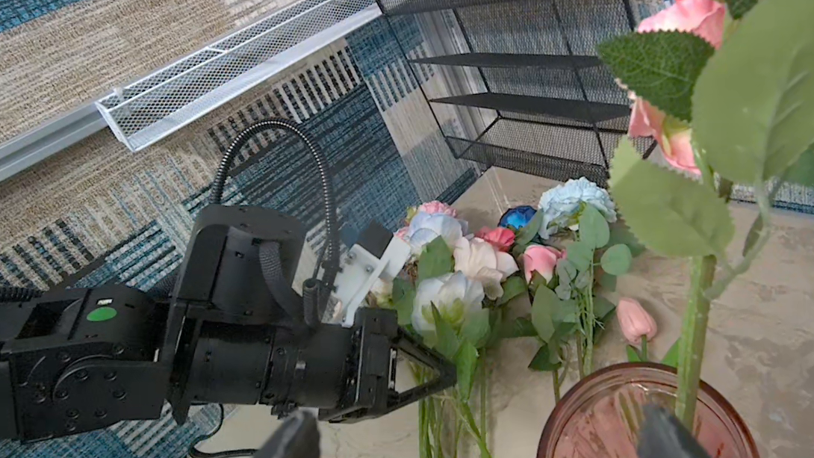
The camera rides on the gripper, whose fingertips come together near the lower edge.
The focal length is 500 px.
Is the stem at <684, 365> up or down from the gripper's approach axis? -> down
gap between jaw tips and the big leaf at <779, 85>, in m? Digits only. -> 0.133
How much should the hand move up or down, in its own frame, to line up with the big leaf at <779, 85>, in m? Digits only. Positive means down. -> -0.036
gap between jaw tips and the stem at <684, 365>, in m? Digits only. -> 0.178
